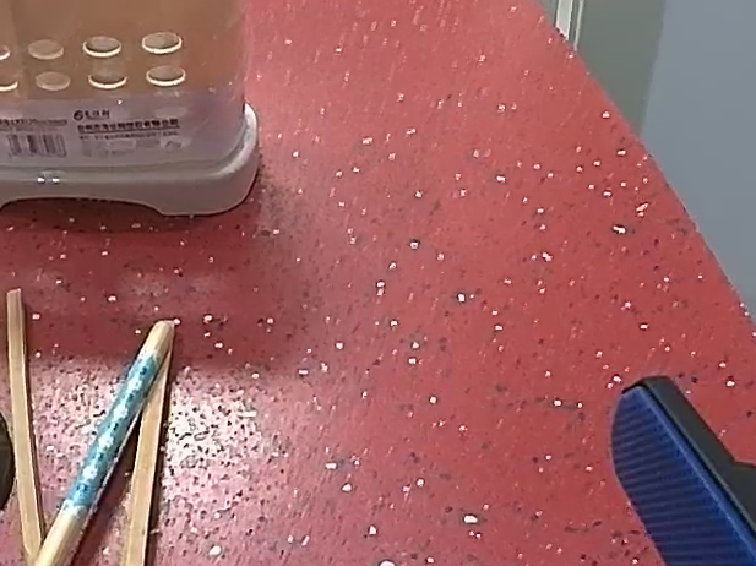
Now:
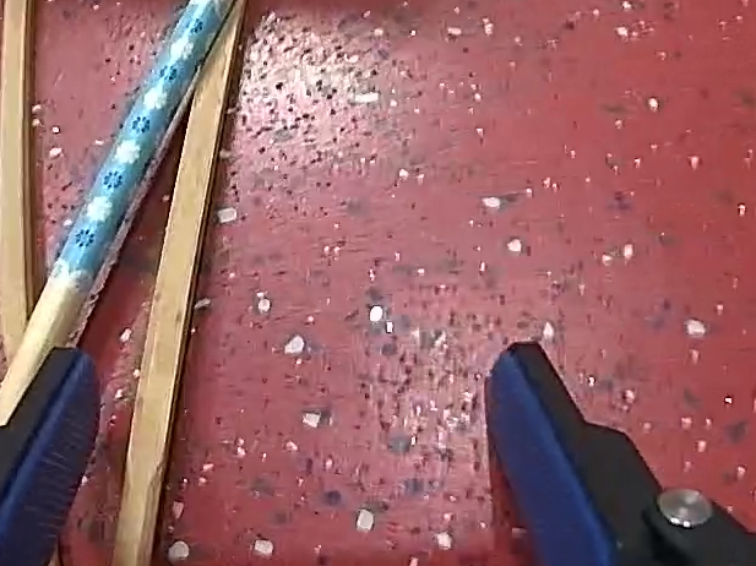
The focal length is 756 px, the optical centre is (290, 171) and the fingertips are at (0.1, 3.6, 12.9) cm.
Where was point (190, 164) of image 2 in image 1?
[142, 452]
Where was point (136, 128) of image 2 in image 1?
[110, 429]
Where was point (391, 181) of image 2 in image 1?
[268, 458]
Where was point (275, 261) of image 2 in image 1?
[200, 507]
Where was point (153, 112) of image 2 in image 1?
[120, 418]
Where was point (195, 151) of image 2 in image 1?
[145, 444]
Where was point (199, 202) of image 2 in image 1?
[151, 472]
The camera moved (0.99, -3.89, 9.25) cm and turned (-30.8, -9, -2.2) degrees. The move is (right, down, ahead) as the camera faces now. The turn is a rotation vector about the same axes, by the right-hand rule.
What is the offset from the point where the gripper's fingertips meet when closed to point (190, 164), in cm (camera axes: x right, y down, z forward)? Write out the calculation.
Same point in image 1: (142, 452)
Lens distortion: too large to triangulate
Depth by eye ≈ 14.5 cm
Right of the camera = (x - centre x) × depth / focal length = (190 - 290) × 14.5 / 756 = -1.9 cm
Down from the camera = (y - centre y) × depth / focal length = (164 - 171) × 14.5 / 756 = -0.1 cm
Offset = (right, down, depth) - fingertips = (-1.9, -0.1, 14.5) - (0.1, 3.6, 12.9) = (-2.0, -3.7, 1.6) cm
Between the fingers? no
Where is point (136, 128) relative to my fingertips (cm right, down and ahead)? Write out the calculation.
Same point in image 1: (110, 429)
Lens distortion: too large to triangulate
Depth by eye ≈ 14.3 cm
Right of the camera = (x - centre x) × depth / focal length = (136 - 290) × 14.3 / 756 = -2.9 cm
Down from the camera = (y - centre y) × depth / focal length = (128 - 171) × 14.3 / 756 = -0.8 cm
Offset = (right, down, depth) - fingertips = (-2.9, -0.8, 14.3) - (0.1, 3.6, 12.9) = (-3.0, -4.4, 1.4) cm
Between the fingers? no
